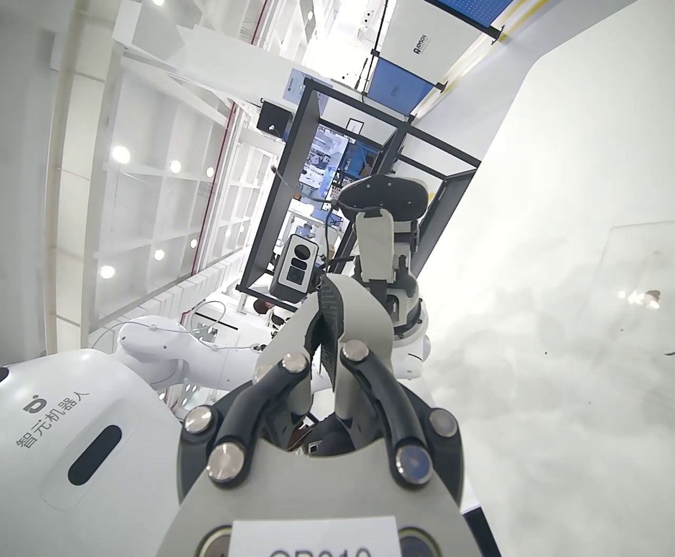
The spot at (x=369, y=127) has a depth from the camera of 3204 mm.
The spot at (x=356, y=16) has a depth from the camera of 3790 mm.
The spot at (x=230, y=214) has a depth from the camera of 5344 mm.
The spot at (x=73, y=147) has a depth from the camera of 2175 mm.
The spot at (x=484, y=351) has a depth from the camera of 326 mm.
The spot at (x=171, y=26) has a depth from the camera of 2270 mm.
